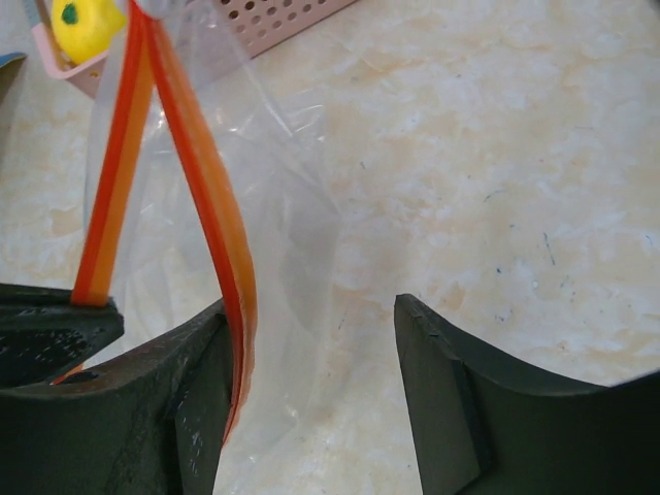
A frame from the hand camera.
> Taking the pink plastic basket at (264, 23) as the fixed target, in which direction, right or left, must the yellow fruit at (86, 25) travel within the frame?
right
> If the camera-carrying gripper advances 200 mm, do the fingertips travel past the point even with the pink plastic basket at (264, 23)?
no
